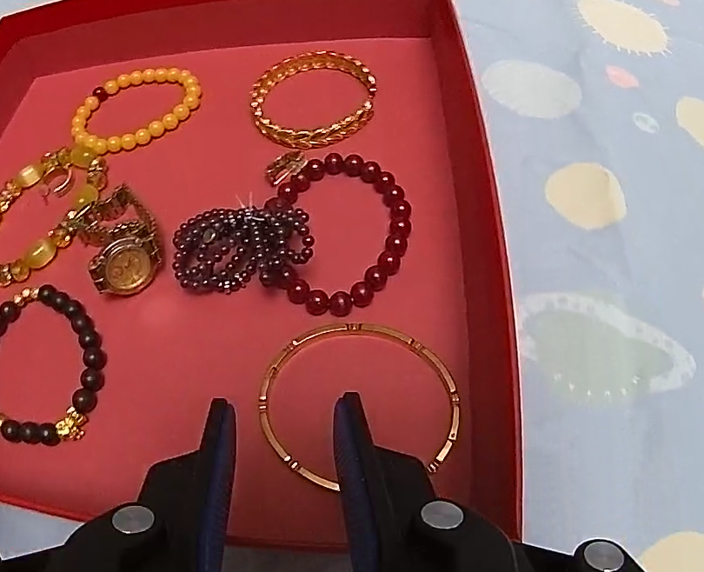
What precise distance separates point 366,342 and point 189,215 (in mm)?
88

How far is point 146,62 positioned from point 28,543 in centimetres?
24.5

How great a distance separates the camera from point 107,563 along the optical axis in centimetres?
6.3

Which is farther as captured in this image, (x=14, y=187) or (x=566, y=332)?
(x=14, y=187)

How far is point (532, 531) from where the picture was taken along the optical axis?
0.455 feet

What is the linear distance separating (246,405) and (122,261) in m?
0.075

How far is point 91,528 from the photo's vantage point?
6.9cm

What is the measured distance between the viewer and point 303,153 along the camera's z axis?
0.713 feet

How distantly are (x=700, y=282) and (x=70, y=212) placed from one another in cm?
25.8

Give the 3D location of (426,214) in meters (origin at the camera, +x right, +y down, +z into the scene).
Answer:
(0.028, -0.026, 0.197)

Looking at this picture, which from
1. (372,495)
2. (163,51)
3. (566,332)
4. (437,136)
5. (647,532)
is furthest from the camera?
(163,51)

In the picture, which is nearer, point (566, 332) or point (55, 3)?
point (566, 332)

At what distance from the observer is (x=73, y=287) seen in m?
0.189

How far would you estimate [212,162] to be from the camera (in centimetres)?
21.9

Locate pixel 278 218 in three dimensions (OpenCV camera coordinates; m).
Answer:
(-0.026, -0.024, 0.189)

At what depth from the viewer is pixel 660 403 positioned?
0.155m

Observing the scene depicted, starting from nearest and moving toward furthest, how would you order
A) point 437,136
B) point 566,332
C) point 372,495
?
point 372,495 < point 566,332 < point 437,136

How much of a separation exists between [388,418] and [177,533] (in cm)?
9.2

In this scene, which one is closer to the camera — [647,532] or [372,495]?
[372,495]

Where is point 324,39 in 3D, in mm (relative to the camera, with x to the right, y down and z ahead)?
(-11, -127, 259)

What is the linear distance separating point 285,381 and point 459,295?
63 mm

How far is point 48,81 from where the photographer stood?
267mm

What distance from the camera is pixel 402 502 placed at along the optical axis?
0.283 ft
